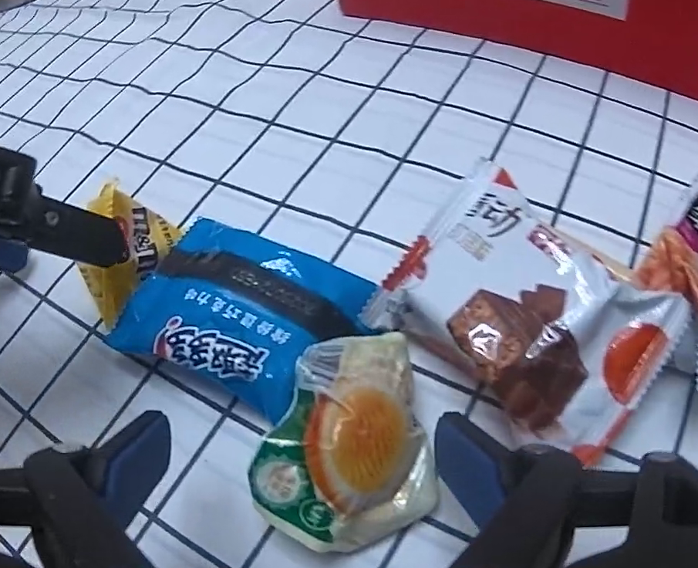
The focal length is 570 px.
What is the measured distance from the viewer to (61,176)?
29.1cm

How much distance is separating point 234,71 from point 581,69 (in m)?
0.205

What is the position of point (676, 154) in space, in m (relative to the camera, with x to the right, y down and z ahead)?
(0.166, -0.064, 0.250)

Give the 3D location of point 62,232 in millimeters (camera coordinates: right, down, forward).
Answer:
(-92, -17, 168)

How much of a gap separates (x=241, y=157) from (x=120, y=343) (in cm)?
11.9

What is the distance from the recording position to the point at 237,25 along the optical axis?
35.5 cm

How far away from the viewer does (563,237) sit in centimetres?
17.6

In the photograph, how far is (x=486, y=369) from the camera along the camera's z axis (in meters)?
0.169

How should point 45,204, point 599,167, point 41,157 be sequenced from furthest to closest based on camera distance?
point 41,157
point 599,167
point 45,204

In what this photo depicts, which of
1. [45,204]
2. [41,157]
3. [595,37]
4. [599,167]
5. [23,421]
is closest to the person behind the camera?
[45,204]

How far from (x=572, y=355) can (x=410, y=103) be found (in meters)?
0.173

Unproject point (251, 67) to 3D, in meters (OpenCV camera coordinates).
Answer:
(-0.057, -0.131, 0.326)

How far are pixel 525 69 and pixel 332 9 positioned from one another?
140mm

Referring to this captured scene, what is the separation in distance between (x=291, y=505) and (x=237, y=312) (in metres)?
0.070

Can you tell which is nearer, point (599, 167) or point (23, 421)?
point (23, 421)

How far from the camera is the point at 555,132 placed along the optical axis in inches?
10.47

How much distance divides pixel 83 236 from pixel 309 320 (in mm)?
82

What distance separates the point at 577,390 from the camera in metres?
0.166

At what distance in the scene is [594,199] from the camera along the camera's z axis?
239 millimetres

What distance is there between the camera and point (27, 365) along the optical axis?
222 mm

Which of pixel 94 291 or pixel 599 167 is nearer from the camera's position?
pixel 94 291

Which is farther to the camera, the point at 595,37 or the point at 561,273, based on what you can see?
the point at 595,37

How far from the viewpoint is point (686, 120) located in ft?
0.862
